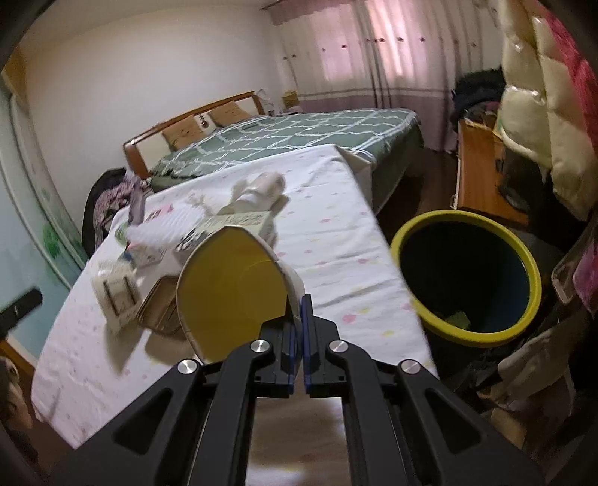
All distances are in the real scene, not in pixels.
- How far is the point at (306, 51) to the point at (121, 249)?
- Somewhere around 3576 mm.
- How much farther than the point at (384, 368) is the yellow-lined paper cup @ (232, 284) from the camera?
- Around 73 mm deeper.
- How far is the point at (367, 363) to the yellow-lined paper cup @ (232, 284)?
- I get 102 mm.
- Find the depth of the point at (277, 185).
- It's roughly 334 mm from the lens.
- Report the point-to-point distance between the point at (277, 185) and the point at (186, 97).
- Somewhere around 2767 mm.
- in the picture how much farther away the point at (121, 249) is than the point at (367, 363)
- The point at (121, 249) is farther by 313 mm.
